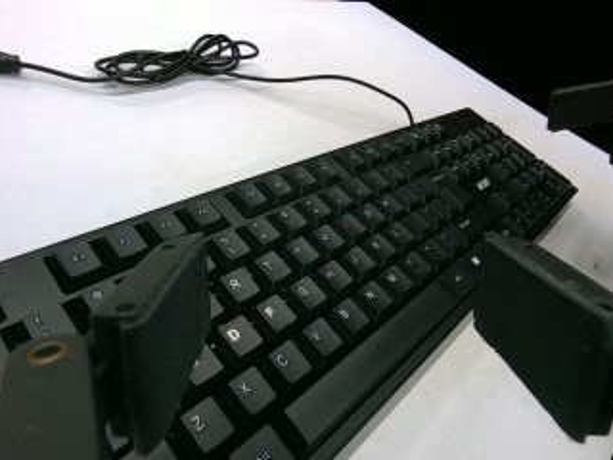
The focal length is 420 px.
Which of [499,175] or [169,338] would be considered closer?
[169,338]

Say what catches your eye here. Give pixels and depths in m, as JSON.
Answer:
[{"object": "keys", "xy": [340, 288], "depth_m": 0.191}]

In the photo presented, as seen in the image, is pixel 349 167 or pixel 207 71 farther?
pixel 207 71

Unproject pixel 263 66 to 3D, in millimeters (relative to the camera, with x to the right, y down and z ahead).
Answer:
(-38, -146, 372)

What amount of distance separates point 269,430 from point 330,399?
27 millimetres

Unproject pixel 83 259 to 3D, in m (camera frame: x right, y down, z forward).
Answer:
(-0.085, 0.011, 0.159)

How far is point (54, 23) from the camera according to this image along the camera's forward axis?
0.313 m

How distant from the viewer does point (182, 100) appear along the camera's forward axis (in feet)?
0.972

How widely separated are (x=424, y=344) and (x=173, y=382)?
5.56 inches

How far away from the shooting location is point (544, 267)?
0.084m

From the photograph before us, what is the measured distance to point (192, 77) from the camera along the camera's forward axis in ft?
1.055

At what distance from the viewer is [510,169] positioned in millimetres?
340

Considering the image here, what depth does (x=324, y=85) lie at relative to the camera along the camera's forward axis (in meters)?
0.383

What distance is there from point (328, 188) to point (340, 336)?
0.305 ft

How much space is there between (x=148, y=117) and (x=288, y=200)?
4.63 inches

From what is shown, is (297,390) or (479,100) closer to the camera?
(297,390)

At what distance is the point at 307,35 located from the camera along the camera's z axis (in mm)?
458

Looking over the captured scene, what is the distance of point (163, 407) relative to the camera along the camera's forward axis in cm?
7.3
